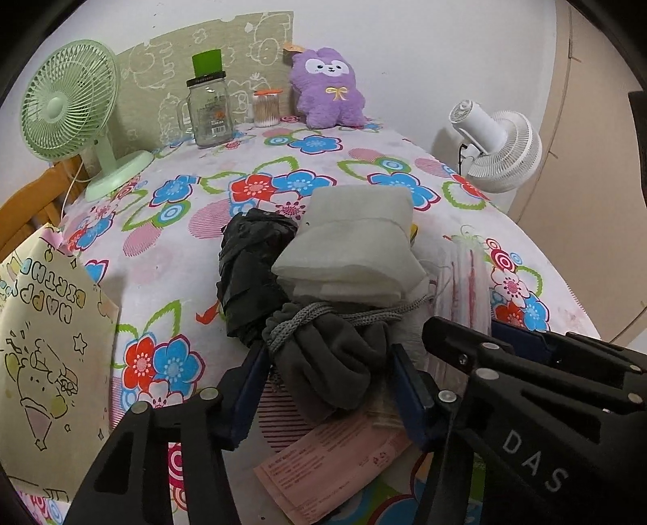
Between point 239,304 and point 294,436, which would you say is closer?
point 294,436

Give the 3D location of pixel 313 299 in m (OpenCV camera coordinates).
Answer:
(-0.006, 0.009, 0.120)

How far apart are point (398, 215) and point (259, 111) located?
1.458 ft

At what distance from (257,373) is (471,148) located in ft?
2.40

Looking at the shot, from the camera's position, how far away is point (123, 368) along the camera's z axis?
122 mm

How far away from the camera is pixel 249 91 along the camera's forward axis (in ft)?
1.36

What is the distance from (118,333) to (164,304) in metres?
0.05

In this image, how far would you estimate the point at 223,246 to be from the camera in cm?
16.7

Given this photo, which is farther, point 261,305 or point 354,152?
point 354,152

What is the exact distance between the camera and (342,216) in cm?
13.7

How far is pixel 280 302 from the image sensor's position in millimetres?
133

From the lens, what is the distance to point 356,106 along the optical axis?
390 millimetres

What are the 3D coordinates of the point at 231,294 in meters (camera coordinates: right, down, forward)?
(-0.055, 0.007, 0.137)

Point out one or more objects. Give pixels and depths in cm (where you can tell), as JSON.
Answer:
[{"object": "yellow gift bag", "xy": [44, 343]}, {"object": "folded white cloth", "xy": [356, 250], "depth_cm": 11.7}, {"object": "grey drawstring pouch", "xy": [323, 363], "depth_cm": 9.7}, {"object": "table", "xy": [364, 169], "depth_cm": 28.5}]

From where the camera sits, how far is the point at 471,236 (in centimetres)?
20.8

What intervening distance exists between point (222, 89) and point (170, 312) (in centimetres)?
38.9

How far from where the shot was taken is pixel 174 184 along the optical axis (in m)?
0.28

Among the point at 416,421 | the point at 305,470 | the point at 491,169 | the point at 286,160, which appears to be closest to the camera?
the point at 416,421
